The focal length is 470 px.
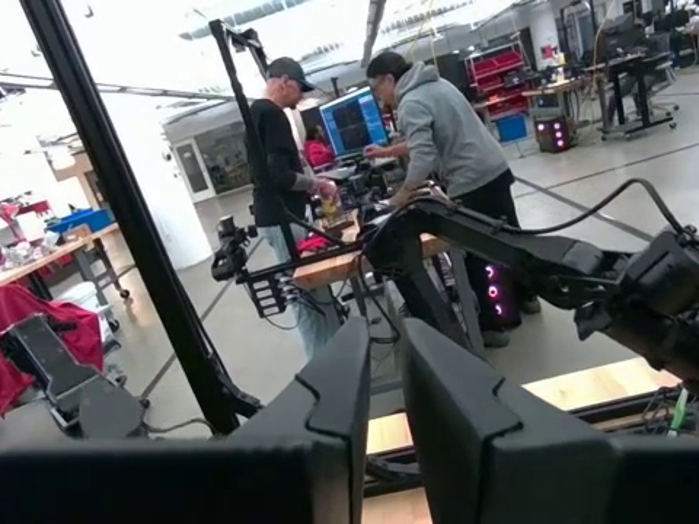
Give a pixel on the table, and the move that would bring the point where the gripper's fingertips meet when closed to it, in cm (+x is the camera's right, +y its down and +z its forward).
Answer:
[326, 270], offset (-10.2, 1.3, 181.1)

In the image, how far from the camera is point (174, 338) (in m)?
0.67

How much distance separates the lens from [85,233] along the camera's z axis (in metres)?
4.77

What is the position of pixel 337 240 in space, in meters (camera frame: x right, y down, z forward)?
(-0.056, -0.094, 2.085)

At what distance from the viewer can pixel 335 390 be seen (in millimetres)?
71

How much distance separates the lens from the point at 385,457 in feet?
2.54

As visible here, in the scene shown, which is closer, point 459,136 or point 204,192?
point 459,136

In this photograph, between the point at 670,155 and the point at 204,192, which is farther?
the point at 204,192

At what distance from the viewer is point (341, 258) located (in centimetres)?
197.1

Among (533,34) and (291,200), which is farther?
(533,34)

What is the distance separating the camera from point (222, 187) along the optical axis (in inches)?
223.55

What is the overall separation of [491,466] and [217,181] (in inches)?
232.67

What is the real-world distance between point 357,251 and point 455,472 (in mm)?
1925

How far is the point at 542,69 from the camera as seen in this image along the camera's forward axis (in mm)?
5442

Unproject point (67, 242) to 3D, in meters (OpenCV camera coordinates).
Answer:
(-2.661, -0.188, 4.418)

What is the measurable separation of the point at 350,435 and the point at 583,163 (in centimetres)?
579.5

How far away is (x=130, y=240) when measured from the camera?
2.063ft

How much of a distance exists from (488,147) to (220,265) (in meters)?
1.38
